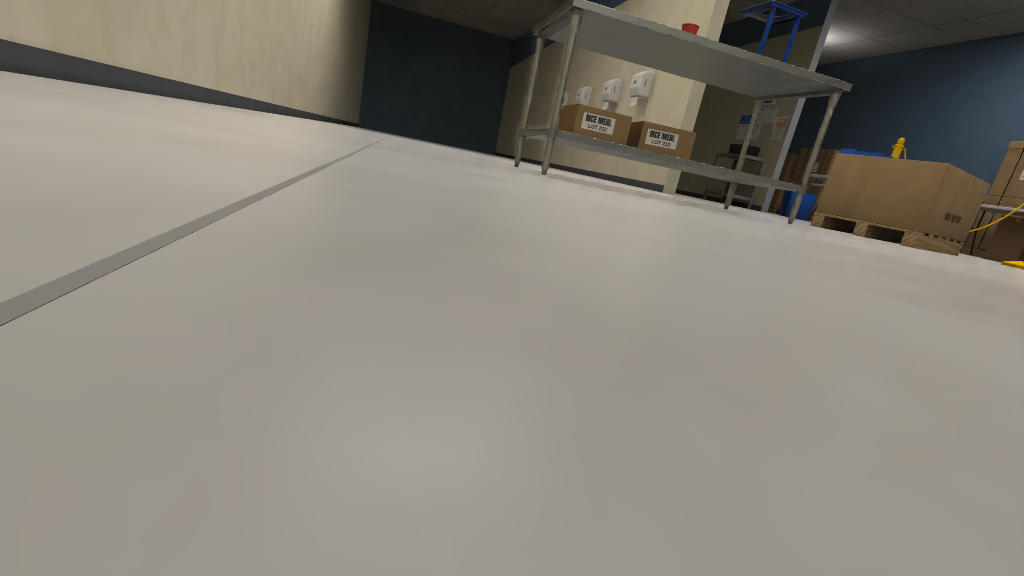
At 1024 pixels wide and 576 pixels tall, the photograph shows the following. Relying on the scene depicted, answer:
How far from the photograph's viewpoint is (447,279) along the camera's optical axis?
0.227 m

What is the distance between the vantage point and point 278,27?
15.926 feet

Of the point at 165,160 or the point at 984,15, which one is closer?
the point at 165,160

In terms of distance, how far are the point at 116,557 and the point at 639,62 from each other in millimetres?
3658

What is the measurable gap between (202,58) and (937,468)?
13.198 feet

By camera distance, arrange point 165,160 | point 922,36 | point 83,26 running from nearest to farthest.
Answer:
point 165,160
point 83,26
point 922,36

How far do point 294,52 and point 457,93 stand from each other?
454.96 inches

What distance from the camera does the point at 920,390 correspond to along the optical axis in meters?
0.206

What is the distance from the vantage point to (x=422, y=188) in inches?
24.22

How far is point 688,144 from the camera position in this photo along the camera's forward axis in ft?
9.857

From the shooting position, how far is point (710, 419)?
0.139 meters

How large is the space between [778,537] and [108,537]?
0.114 metres

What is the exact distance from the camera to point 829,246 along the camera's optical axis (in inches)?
50.48

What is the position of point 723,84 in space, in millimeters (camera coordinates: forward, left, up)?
(3367, -1497, 1440)

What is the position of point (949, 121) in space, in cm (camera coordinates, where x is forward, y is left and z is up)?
(932.6, -857.6, 326.4)

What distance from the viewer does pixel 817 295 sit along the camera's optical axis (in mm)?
408

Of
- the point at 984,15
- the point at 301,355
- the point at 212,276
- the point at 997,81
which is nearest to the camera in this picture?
the point at 301,355

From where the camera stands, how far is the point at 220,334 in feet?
0.425

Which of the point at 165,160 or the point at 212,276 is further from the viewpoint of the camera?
the point at 165,160

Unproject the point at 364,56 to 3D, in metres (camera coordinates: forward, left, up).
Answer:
(15.121, 4.688, 7.358)

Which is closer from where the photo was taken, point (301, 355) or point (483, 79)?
point (301, 355)

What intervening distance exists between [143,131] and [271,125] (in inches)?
47.43

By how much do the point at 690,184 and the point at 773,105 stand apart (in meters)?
2.587
